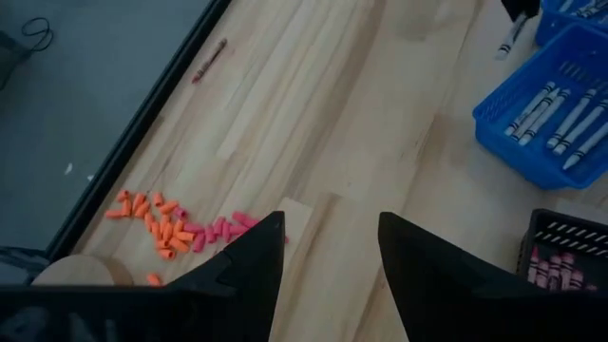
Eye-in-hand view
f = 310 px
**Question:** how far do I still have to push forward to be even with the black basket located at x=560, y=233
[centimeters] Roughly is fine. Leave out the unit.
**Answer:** 14

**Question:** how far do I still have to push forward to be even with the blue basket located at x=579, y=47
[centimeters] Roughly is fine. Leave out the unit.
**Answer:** 25

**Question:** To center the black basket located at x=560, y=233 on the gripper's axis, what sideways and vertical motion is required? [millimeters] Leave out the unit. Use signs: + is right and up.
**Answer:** [216, -87]

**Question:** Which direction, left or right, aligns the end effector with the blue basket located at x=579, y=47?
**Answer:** right

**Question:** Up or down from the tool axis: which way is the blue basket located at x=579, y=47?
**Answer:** up

